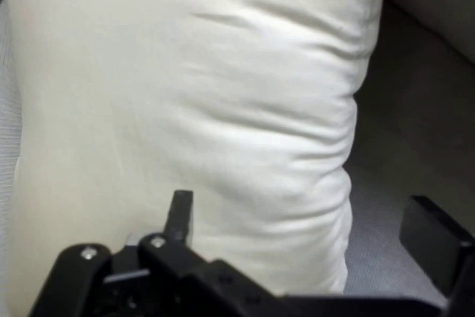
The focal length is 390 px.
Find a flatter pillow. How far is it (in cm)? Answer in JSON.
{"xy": [191, 76], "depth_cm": 19.2}
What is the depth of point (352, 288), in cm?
35.4
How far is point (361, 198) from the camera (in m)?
0.345
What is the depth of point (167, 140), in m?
0.200
